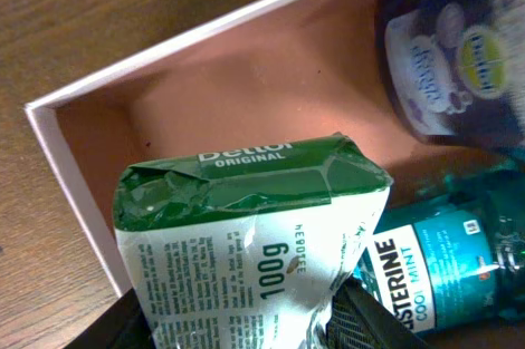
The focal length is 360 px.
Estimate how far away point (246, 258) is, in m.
0.069
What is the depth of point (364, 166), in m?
0.075
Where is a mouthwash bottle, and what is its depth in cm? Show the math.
Pixel: (464, 263)
Endpoints: (450, 193), (472, 321)
Size in pixels = √((472 - 450)² + (321 - 193)²) = 130 px
True size ≈ 6.6 cm
Distance = focal length · true size / size in pixels = 360 · 6.6 / 130 = 18.3 cm
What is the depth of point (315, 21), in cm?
19.2
